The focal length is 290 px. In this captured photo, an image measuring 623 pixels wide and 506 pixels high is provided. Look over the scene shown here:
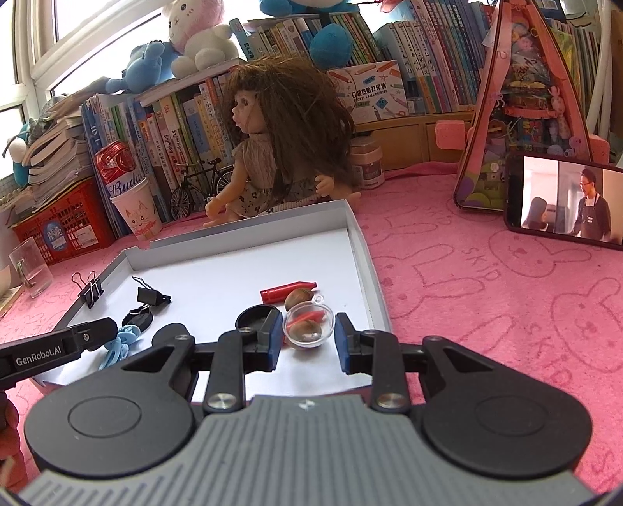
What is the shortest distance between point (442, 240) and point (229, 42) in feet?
1.622

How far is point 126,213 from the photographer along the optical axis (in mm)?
430

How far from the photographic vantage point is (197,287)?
27.7 cm

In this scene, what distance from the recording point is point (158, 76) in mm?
457

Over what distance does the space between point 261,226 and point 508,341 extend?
264 millimetres

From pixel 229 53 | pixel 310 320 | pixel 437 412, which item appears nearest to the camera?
pixel 437 412

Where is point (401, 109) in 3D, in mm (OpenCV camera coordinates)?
(151, -223, 415)

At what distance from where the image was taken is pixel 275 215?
0.318 m

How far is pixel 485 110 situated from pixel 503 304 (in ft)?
0.621

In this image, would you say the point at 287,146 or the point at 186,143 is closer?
the point at 287,146

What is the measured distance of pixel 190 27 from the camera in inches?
16.41

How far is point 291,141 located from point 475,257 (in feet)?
0.798

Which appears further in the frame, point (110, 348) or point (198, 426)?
point (110, 348)

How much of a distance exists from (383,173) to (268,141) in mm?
187

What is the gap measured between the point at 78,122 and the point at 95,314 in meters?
0.423

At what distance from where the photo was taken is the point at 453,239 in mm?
255

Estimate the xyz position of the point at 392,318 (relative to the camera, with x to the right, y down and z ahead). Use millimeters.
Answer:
(59, 49, 193)

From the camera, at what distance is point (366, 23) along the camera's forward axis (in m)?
0.395

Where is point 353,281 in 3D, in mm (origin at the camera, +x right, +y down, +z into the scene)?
(37, 27, 234)

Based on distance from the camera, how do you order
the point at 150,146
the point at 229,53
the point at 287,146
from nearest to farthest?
the point at 287,146 → the point at 229,53 → the point at 150,146

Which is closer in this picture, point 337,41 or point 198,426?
point 198,426

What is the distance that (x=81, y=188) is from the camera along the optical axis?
0.438 metres

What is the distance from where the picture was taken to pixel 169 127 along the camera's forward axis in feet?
1.509
